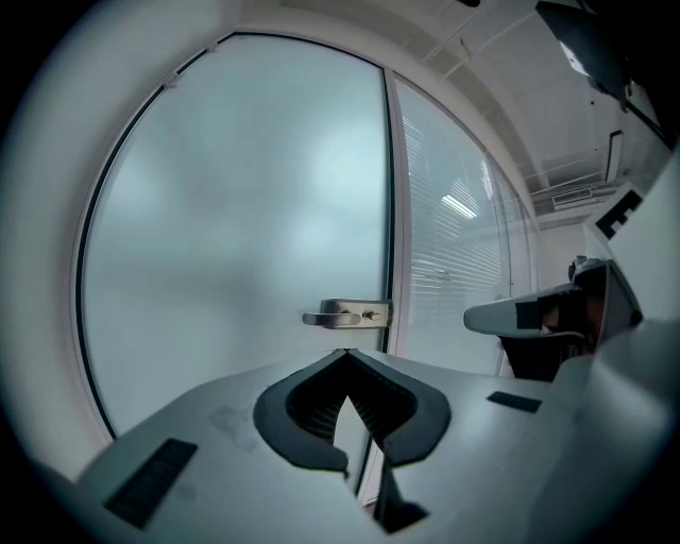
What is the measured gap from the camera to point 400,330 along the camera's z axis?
42.2 cm

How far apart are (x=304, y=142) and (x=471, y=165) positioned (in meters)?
1.093

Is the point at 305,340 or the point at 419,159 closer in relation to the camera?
the point at 305,340

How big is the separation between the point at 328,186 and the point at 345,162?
4.20 inches

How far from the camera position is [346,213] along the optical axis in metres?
0.400

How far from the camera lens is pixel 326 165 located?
0.381 m

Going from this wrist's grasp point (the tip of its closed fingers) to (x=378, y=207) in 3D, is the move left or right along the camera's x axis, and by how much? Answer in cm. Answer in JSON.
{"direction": "right", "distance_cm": 9.6}

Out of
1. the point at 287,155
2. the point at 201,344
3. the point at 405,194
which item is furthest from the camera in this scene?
the point at 405,194

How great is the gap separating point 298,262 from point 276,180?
0.205 meters

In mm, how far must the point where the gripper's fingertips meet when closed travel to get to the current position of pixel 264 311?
268

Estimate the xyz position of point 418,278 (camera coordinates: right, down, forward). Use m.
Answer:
(0.242, 0.024, 0.487)

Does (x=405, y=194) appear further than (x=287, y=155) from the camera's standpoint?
Yes

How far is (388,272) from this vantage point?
1.455 ft

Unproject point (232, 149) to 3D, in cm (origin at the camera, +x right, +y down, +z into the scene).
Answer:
(-27.0, -29.8, 28.6)

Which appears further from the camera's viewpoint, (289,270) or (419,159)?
(419,159)

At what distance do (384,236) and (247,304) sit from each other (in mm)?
387

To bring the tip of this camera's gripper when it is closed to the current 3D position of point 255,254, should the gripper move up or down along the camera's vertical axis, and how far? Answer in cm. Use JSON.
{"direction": "up", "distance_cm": 8.9}

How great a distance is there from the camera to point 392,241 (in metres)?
0.444

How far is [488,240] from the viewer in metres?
0.751

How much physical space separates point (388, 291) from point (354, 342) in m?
0.167

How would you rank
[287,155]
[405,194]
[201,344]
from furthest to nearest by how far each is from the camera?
[405,194] > [287,155] > [201,344]

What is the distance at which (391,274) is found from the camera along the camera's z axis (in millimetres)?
435

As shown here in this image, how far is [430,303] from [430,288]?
0.052m

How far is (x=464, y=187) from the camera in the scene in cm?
67.9

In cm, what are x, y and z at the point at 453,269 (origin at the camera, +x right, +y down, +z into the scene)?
(44.5, -0.8, 57.2)

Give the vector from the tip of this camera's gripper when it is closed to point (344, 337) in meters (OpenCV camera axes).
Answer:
(-0.003, 0.113, 0.275)

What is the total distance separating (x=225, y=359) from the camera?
0.271m
